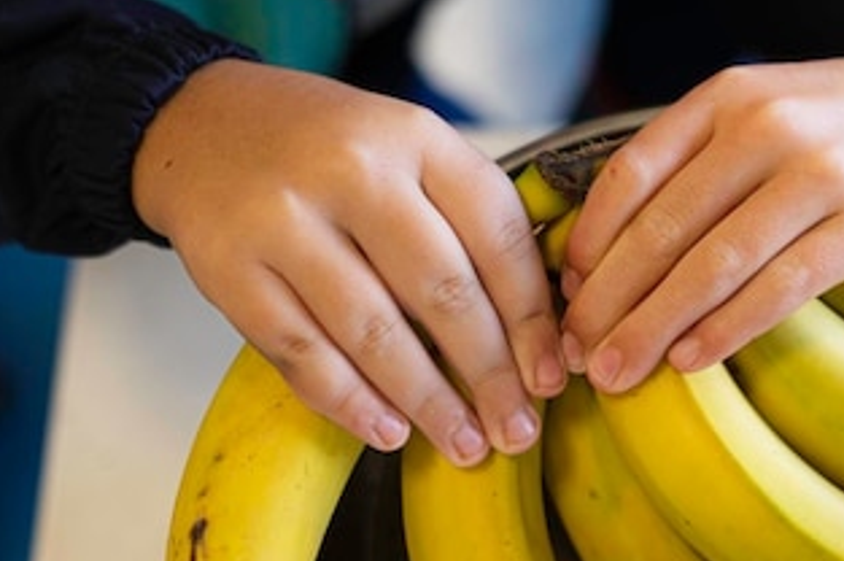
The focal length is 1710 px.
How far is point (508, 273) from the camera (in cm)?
54.9
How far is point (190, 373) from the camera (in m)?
0.759
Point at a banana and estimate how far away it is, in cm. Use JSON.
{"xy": [794, 524], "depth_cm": 52.5}
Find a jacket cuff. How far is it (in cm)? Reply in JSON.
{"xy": [128, 106], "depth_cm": 58.5}
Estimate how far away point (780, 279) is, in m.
0.538
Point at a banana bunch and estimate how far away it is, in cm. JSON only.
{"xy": [702, 489], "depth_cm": 53.5}
